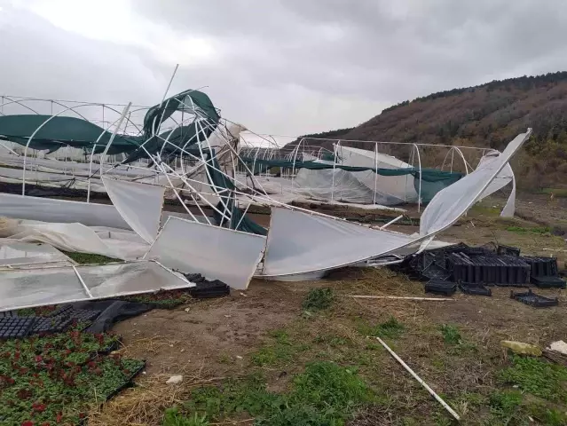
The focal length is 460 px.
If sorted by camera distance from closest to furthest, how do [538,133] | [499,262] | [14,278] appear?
[14,278]
[499,262]
[538,133]

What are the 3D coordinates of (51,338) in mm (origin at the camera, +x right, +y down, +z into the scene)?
(-2671, 1448, 5281)

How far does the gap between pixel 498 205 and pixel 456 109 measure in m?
43.6

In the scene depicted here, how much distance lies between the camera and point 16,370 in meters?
4.49

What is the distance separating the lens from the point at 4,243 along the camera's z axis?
380 inches

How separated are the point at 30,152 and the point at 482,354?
29971 mm

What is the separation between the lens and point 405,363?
5117 millimetres

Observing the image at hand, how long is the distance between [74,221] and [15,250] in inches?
135

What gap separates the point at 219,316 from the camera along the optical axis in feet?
21.3

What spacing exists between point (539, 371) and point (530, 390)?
1.71 feet

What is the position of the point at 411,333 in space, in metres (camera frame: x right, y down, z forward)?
(1.70, 1.60, 6.08)

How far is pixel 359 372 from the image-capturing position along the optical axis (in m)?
4.88

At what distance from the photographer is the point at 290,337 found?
5.77 meters

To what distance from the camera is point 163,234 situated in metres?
8.53

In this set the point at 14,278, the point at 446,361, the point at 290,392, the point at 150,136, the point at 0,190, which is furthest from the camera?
the point at 0,190

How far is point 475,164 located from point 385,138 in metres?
29.5

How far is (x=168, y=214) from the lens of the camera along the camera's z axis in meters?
13.0

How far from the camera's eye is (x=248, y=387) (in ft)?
14.5

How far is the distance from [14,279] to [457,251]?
8.65 metres

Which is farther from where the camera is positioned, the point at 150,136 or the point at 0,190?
the point at 0,190

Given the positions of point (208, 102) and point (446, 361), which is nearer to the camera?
point (446, 361)

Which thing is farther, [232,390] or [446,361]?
[446,361]

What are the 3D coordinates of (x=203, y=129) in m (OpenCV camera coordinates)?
(-1.86, -1.95, 10.66)
